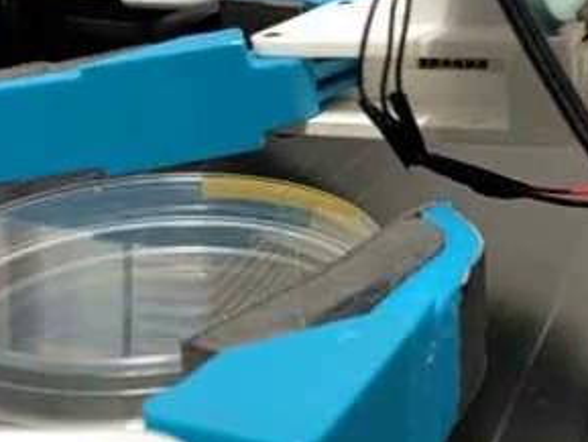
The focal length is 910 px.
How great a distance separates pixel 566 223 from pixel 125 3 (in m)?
0.226

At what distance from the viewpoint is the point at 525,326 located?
0.756 feet

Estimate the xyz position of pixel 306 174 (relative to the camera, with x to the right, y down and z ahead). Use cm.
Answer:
(0.4, -1.7, 33.4)

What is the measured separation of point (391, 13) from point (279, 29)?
0.161 ft

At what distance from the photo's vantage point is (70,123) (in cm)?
25.2

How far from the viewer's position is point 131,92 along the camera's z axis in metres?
0.250

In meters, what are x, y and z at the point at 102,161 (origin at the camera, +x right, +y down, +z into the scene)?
(-0.051, -0.016, 0.257)

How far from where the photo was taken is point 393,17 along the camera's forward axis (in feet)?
0.759

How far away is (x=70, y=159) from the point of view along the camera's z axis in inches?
10.09

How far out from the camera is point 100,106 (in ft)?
0.824

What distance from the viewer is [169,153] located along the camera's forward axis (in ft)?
0.845

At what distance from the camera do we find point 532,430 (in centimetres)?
19.2

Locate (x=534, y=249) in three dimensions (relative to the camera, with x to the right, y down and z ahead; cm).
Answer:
(7.2, 0.9, 27.2)

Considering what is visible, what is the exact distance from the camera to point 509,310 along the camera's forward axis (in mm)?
238
